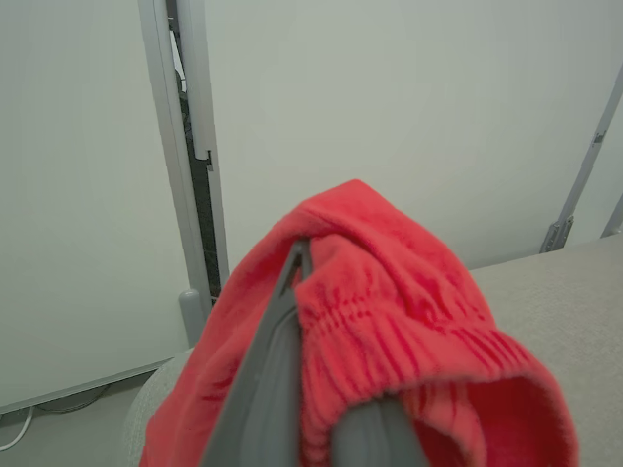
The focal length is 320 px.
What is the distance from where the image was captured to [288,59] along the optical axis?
1.457ft

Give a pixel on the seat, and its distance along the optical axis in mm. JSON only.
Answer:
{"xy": [618, 312], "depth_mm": 403}

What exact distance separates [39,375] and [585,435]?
77.1 centimetres

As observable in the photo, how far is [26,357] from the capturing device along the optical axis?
51.4 centimetres

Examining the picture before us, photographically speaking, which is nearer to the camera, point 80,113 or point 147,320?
point 80,113

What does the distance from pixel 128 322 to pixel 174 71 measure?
16.58 inches

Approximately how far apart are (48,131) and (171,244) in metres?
0.219

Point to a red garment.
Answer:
[398, 312]

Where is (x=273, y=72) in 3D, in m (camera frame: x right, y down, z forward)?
(-0.054, -0.229, 0.446)

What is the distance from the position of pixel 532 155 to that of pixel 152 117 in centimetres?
78.1

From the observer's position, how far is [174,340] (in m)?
0.617

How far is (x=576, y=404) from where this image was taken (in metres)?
0.286

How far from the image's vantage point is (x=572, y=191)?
2.755 ft

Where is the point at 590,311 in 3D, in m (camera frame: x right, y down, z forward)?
(0.375, 0.106, 0.406)

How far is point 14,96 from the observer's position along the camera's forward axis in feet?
1.175

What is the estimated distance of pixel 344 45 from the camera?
0.459 meters

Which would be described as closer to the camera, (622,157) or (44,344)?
(44,344)

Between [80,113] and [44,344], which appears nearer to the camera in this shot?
[80,113]

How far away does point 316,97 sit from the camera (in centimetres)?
48.4
